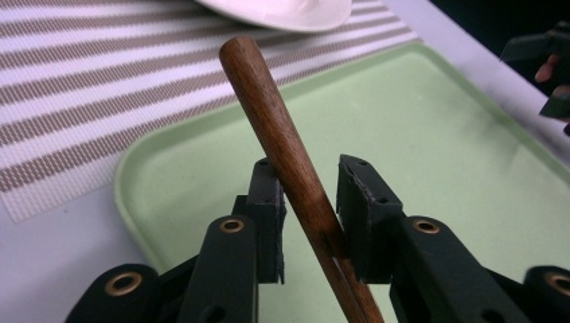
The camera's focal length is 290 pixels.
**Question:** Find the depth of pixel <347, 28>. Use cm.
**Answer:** about 32.7cm

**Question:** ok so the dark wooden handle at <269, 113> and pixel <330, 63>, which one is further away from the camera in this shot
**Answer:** pixel <330, 63>

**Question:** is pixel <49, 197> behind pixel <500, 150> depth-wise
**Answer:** no

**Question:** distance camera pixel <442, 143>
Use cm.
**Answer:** about 26.9cm

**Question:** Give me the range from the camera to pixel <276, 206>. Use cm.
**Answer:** about 7.6cm

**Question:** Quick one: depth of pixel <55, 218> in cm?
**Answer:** about 12.3cm

